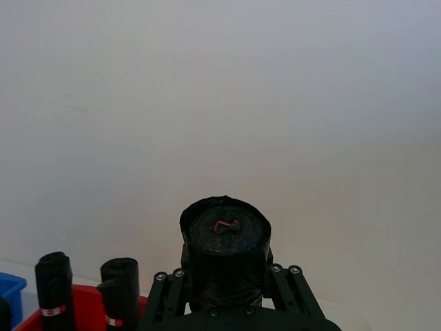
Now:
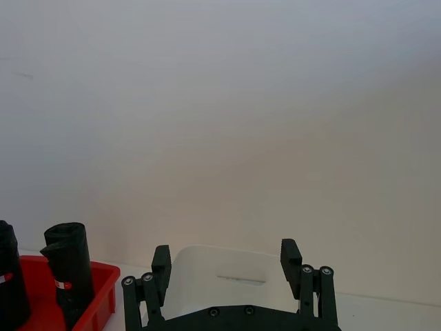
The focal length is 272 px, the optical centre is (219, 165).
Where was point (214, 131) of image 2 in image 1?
[265, 168]
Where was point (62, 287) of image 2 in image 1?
[113, 324]
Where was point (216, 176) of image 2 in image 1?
[265, 213]
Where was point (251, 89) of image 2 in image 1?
[305, 127]
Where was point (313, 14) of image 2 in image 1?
[373, 54]
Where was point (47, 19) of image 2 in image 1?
[111, 60]
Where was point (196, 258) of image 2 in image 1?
hidden
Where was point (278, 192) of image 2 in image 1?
[330, 233]
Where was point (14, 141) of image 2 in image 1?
[70, 171]
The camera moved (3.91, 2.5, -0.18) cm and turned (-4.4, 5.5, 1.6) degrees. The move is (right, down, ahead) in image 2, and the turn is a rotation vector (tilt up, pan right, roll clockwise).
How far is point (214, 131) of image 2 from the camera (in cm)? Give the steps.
Same point in image 1: (265, 168)
Lens distortion: small
Corrected for the turn = (265, 168) rotated by (4.4, -5.5, -1.6) degrees = (238, 146)
Disparity in x = 238 - 214 = 24 px
Pixels from centre = 238 - 219 = 19 px
Depth = (focal length * move right - pixels from centre * move ahead) / disparity = (272 * 3.91 - 19 * (-0.18)) / 24 = (1063.52 - (-3.42)) / 24 = 1066.94 / 24 = 44.5 cm
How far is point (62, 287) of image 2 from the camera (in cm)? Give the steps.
Same point in image 1: (113, 324)
Lens distortion: small
Corrected for the turn = (113, 324) rotated by (4.4, -5.5, -1.6) degrees = (91, 306)
Disparity in x = 91 - 62 = 29 px
Pixels from centre = 91 - 219 = -128 px
Depth = (focal length * move right - pixels from centre * move ahead) / disparity = (272 * 3.91 - (-128) * (-0.18)) / 29 = (1063.52 - 23.04) / 29 = 1040.48 / 29 = 35.9 cm
